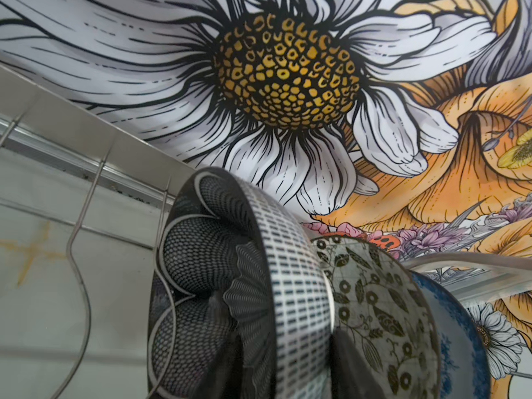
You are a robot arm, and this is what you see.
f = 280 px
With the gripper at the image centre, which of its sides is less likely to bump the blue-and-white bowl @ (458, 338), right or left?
left
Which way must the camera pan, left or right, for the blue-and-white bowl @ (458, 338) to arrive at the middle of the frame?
right
